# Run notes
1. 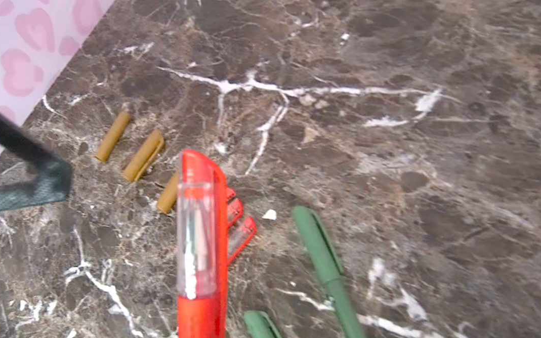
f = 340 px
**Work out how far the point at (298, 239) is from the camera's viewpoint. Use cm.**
~27.1 cm

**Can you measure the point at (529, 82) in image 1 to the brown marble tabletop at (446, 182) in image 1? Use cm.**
~8.9 cm

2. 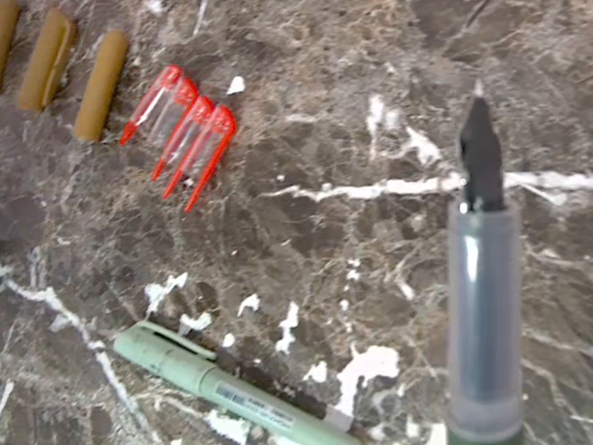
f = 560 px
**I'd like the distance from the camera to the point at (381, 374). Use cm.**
~23.8 cm

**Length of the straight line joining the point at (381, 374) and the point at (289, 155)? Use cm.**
~10.4 cm

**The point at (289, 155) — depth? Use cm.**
~27.8 cm

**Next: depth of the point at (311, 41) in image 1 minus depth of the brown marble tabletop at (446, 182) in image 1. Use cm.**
~9.1 cm

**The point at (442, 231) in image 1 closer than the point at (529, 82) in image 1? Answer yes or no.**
yes

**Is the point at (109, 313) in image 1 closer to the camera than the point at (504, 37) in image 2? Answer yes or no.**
no

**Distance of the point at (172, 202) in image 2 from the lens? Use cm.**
~32.3 cm

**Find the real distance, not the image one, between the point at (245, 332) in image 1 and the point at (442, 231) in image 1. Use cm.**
~14.8 cm

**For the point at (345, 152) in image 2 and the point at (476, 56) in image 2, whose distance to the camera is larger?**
the point at (345, 152) in image 2

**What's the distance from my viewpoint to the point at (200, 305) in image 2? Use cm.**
~30.4 cm

